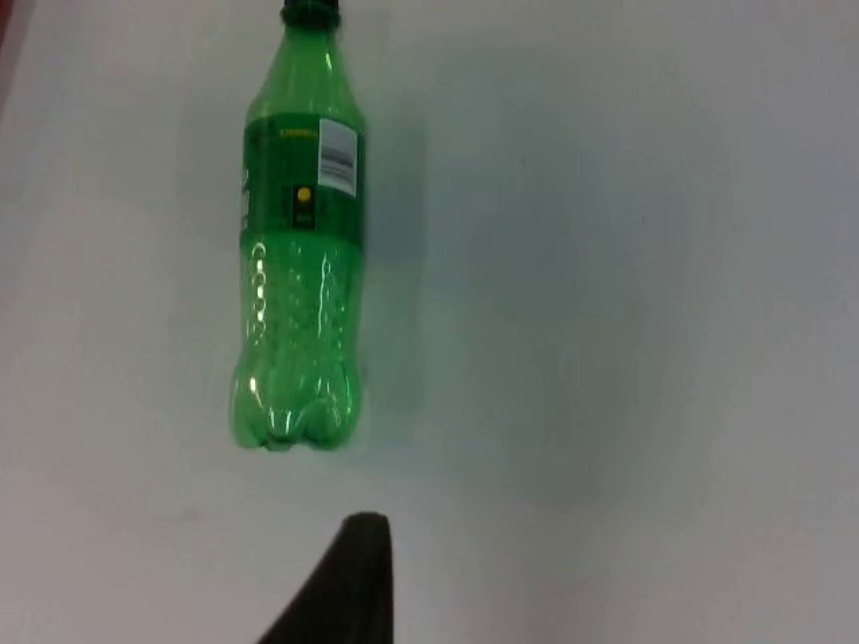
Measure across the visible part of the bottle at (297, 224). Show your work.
Actual size ≈ 5.9 cm
Edges: (241, 224), (362, 226)
Size in the image = √((362 − 241)² + (226 − 224)²) = 121 px
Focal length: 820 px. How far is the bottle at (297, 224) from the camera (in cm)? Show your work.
Distance from the camera = focal length × actual size ÷ size in the image = 820 × 5.9 ÷ 121 = 40.0 cm
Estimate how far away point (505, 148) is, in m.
0.462
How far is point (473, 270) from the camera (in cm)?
44.6
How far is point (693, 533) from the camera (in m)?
0.415
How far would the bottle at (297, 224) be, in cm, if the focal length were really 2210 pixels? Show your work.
Distance from the camera = focal length × actual size ÷ size in the image = 2210 × 5.9 ÷ 121 = 107.8 cm
